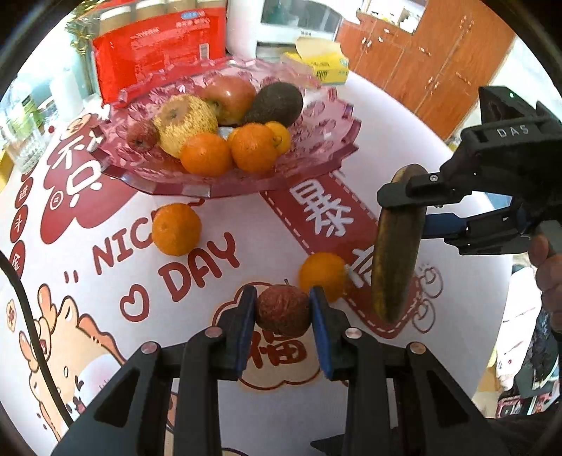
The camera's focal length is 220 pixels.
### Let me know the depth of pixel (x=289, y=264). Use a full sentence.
Seen from the camera, pixel (x=289, y=264) lies at a depth of 18.1 centimetres.

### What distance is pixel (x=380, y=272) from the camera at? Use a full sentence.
Seen from the camera, pixel (x=380, y=272) lies at a depth of 12.3 centimetres.

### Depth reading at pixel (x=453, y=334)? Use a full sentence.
From the viewpoint of this photo, pixel (x=453, y=334) is 17.6 centimetres away.

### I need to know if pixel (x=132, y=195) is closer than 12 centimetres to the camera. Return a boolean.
false

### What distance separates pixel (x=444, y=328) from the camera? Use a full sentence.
Pixel (x=444, y=328) has a depth from the camera of 17.8 centimetres.

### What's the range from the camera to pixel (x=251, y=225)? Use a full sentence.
The distance from the camera to pixel (x=251, y=225) is 19.1 centimetres.

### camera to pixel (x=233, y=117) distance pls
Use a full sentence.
The depth of pixel (x=233, y=117) is 22.0 centimetres.

